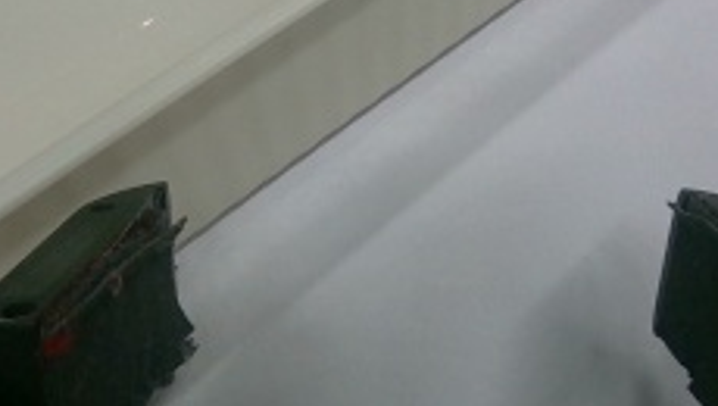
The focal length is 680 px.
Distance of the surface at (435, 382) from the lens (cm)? 11.2 centimetres
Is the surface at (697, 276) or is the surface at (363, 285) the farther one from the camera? the surface at (363, 285)
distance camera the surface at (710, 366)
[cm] 8.2 centimetres
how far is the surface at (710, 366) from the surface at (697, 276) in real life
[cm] 1.1 centimetres
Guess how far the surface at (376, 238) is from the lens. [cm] 12.7 centimetres
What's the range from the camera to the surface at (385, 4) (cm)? 12.2 centimetres
